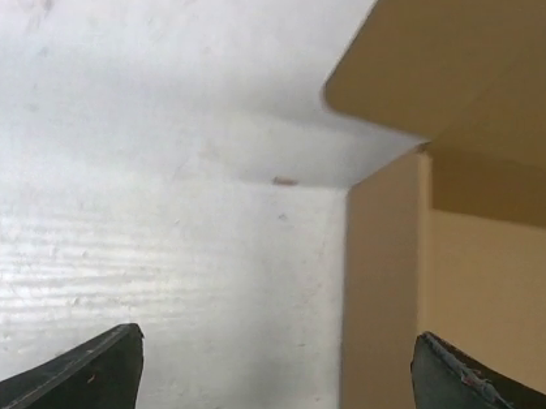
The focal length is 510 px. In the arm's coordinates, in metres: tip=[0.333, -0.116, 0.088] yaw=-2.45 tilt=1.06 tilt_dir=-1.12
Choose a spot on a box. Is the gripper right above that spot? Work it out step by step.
Box: pixel (538, 236)
Spot straight below the gripper: (211, 342)
Error right in the image ≈ 0.194 m
Error up in the image ≈ 0.064 m
Image right, in the arm's axes = (cos(yaw), sin(yaw)) = (cos(-2.45), sin(-2.45)) = (-0.770, -0.638)
Image up, in the arm's axes = (-sin(yaw), cos(yaw)) = (0.638, -0.770)
Move = error right × image right + error up × image up = 0.194 × (-0.770, -0.638) + 0.064 × (0.638, -0.770) = (-0.109, -0.173) m
Goal = tip + move = (0.333, -0.116) + (-0.109, -0.173) = (0.224, -0.289) m
Distance to move = √((-0.109)² + (-0.173)²) = 0.204 m
Lined up (within 0.02 m)? 0.204 ≥ 0.02, so no
